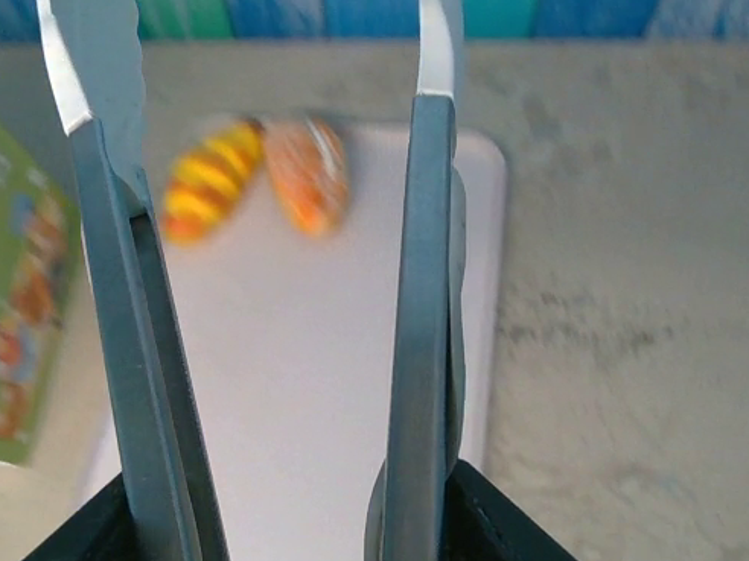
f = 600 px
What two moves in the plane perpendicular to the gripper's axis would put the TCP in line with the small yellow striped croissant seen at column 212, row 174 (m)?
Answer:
0.067 metres to the left; 0.067 metres down.
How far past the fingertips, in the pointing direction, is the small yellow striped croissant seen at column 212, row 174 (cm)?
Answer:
39.4 centimetres.
